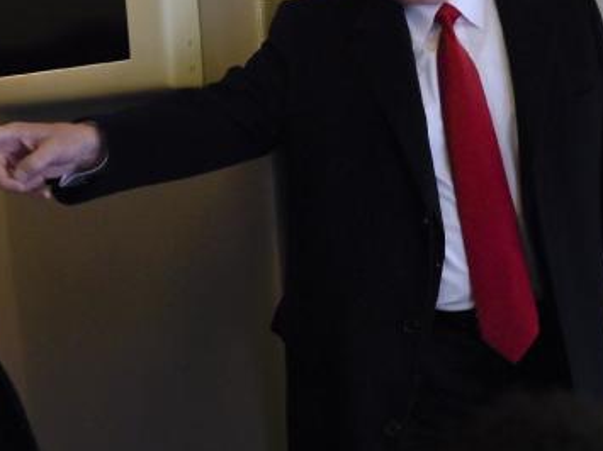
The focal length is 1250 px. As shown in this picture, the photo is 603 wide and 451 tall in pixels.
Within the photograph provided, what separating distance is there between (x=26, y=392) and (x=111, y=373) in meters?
0.36

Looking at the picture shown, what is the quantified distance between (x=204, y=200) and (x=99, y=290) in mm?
422

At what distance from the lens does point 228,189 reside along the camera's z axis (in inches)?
102

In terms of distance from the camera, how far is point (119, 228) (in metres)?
2.82

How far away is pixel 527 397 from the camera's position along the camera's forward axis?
65 cm

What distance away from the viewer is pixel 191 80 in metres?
2.50

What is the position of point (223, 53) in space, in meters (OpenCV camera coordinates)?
(-0.16, -0.35, 2.52)

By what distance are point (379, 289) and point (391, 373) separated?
15cm

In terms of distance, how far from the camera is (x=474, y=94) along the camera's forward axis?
87.2 inches

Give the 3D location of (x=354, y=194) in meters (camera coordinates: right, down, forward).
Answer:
(0.09, -0.06, 2.23)

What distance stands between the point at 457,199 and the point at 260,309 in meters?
0.55

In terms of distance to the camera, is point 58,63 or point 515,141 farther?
point 58,63

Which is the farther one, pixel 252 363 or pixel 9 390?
pixel 252 363

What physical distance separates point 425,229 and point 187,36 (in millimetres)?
667

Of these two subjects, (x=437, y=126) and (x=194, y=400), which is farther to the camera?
(x=194, y=400)

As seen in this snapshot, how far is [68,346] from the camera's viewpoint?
3.00m

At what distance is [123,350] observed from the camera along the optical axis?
2.86 metres

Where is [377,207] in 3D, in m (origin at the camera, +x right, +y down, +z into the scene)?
(0.13, -0.03, 2.21)

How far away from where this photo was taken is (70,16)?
2667 mm

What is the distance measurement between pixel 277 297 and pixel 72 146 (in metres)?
0.64

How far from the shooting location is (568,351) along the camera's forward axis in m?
2.20
